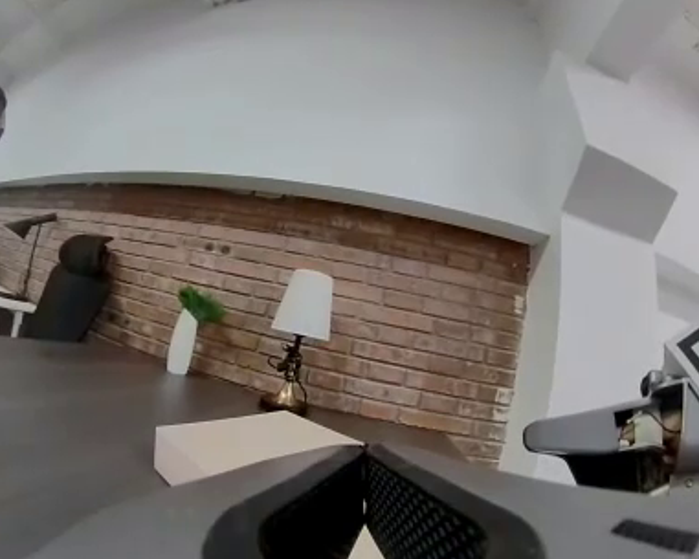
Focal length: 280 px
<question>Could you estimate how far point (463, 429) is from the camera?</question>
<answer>76.9 cm</answer>
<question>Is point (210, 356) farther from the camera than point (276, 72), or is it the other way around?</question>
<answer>Point (276, 72)</answer>
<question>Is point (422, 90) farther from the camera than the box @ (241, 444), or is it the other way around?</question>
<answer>Point (422, 90)</answer>
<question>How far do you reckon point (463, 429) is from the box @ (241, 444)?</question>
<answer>74.0 cm</answer>
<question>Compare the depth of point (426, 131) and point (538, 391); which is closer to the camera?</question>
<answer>Point (538, 391)</answer>
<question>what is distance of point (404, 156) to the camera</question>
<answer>87.8 cm</answer>
